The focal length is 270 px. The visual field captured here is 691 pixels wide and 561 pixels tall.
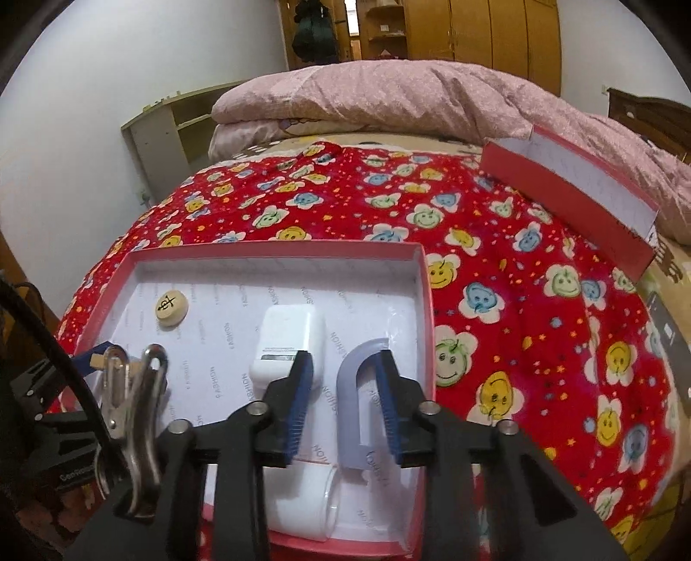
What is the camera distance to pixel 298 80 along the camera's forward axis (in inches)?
22.97

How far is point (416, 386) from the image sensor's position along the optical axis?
0.092 m

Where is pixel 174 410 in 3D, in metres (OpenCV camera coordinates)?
(-0.119, 0.083, 0.142)

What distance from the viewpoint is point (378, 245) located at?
17.0 cm

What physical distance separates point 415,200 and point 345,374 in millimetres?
213

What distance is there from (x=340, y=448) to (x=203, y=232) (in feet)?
0.882

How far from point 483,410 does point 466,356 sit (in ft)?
0.116

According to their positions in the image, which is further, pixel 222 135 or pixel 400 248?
pixel 222 135

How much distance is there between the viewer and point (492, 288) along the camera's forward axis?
180 millimetres

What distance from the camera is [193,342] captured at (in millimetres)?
173

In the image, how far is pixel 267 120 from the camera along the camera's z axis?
613mm

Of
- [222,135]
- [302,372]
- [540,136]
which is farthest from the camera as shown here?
[222,135]

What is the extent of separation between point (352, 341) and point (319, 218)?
14.4 cm

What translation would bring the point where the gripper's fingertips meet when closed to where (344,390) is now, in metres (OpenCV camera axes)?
(-0.002, 0.016, 0.003)

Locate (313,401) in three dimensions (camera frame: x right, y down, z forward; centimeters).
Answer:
(-1.8, 6.4, 14.3)

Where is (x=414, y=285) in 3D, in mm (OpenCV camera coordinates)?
(47, -3, 178)

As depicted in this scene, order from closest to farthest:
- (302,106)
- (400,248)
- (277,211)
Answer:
(400,248) < (277,211) < (302,106)

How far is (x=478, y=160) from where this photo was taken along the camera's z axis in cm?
38.2

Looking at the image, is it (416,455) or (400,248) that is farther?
(400,248)

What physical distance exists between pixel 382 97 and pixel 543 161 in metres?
0.400

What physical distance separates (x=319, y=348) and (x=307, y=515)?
0.090 meters

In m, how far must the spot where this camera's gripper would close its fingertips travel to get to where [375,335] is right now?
0.040

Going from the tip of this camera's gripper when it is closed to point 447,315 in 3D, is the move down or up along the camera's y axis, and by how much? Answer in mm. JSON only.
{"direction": "up", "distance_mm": 20}

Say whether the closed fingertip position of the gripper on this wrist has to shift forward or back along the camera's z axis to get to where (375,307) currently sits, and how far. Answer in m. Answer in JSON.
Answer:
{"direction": "forward", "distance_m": 0.047}

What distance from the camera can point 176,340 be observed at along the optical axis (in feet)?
0.577

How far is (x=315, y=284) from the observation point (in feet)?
0.630

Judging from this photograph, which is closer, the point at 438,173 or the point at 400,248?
the point at 400,248
